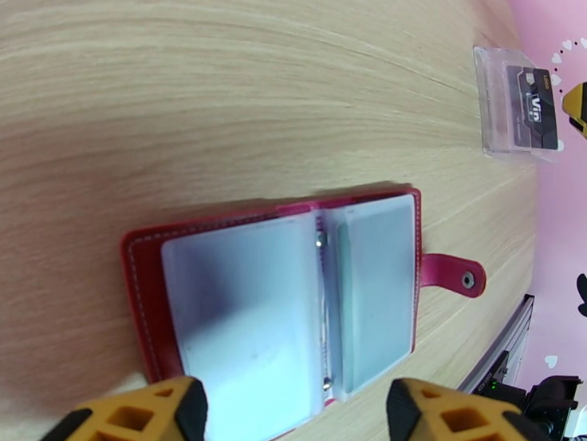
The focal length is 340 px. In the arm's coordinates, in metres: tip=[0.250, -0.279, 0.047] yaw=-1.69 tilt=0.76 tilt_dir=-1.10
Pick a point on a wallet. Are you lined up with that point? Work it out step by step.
Wallet: pixel (284, 304)
Where the gripper would land, going straight down: (244, 359)
Offset right in the picture ≈ 0.017 m
Offset up in the picture ≈ 0.018 m
Picture right, in the arm's axes = (cos(yaw), sin(yaw)) = (cos(-1.69), sin(-1.69)) = (-0.119, -0.993)
Picture up, in the arm's axes = (-sin(yaw), cos(yaw)) = (0.993, -0.119)
Move = offset right × picture right + offset up × picture up = 0.017 × (-0.119, -0.993) + 0.018 × (0.993, -0.119) = (0.016, -0.019) m
New position = tip + move = (0.250, -0.279) + (0.016, -0.019) = (0.266, -0.298) m
Distance to move = √(0.016² + (-0.019)²) = 0.025 m
Lined up (within 0.02 m)? 0.025 ≥ 0.02, so no
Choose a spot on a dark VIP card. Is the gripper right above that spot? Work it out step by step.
Dark VIP card: pixel (530, 83)
Where the gripper would land, going straight down: (244, 359)
Offset right in the picture ≈ 0.297 m
Offset up in the picture ≈ 0.186 m
Picture right, in the arm's axes = (cos(yaw), sin(yaw)) = (cos(-1.69), sin(-1.69)) = (-0.119, -0.993)
Picture up, in the arm's axes = (-sin(yaw), cos(yaw)) = (0.993, -0.119)
Move = offset right × picture right + offset up × picture up = 0.297 × (-0.119, -0.993) + 0.186 × (0.993, -0.119) = (0.149, -0.317) m
New position = tip + move = (0.250, -0.279) + (0.149, -0.317) = (0.399, -0.596) m
Distance to move = √(0.149² + (-0.317)²) = 0.350 m
Lined up (within 0.02 m)? 0.350 ≥ 0.02, so no
